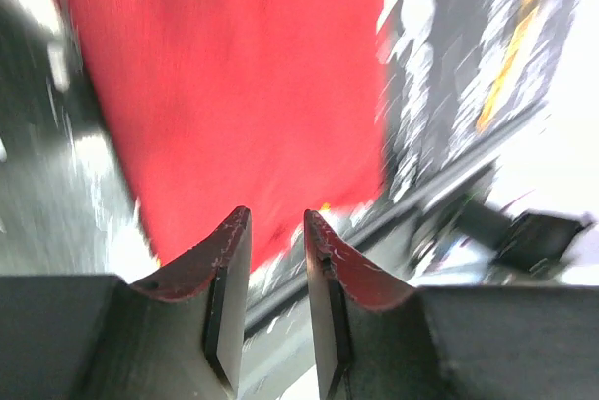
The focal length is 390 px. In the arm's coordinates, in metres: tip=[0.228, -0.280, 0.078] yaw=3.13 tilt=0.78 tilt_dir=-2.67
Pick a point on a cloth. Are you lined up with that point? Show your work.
Cloth: pixel (227, 37)
Where the gripper would land, going straight down: (193, 153)
Gap right in the image ≈ 0.023 m
Gap up in the image ≈ 0.054 m
Image right, in the arm's axes = (cos(yaw), sin(yaw)) = (cos(3.13), sin(3.13)) = (-1.000, 0.012)
Image up, in the arm's axes = (-sin(yaw), cos(yaw)) = (-0.012, -1.000)
Move = gap right × image right + gap up × image up = 0.023 × (-1.000, 0.012) + 0.054 × (-0.012, -1.000) = (-0.024, -0.054) m
Target = tip + move = (0.228, -0.280) + (-0.024, -0.054) = (0.204, -0.334) m
Distance to move = √((-0.024)² + (-0.054)²) = 0.059 m
Lined up (within 0.02 m)? 0.059 ≥ 0.02, so no
